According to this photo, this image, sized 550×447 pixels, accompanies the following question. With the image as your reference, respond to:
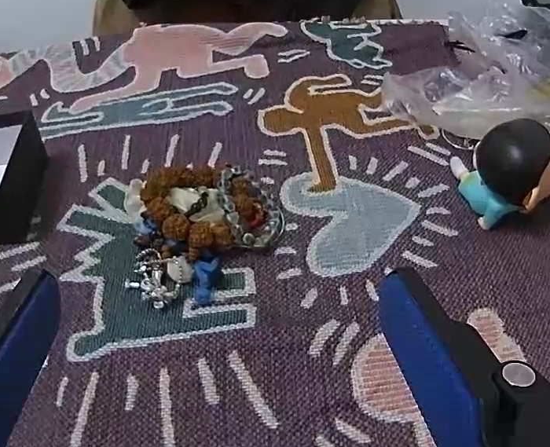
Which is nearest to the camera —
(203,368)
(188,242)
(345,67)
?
(203,368)

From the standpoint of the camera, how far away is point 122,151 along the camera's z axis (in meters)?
0.451

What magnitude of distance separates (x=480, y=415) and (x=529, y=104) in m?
0.363

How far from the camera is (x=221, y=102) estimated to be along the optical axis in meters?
0.503

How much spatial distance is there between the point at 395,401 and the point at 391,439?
25mm

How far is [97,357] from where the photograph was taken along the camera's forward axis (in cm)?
29.4

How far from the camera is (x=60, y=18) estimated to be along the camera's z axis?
66.52 inches

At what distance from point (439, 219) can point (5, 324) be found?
0.346 meters

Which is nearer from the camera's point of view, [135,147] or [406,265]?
[406,265]

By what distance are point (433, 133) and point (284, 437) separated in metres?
0.323

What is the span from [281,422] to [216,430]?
0.124ft

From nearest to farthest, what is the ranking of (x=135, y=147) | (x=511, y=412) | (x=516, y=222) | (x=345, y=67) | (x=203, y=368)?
1. (x=511, y=412)
2. (x=203, y=368)
3. (x=516, y=222)
4. (x=135, y=147)
5. (x=345, y=67)

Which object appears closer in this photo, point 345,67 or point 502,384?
point 502,384

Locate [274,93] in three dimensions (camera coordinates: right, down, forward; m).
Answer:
(0.001, -0.140, 0.513)

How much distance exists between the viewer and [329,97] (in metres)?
0.502

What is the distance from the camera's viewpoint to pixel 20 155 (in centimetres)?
36.6

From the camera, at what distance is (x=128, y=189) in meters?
0.412

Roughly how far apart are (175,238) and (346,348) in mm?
137

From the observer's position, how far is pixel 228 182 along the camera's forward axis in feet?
1.222

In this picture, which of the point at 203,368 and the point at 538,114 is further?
the point at 538,114

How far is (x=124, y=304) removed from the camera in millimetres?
327

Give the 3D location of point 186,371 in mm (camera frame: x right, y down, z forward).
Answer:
(-53, 94, 290)

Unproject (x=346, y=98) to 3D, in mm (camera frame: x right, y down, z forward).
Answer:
(78, -131, 500)
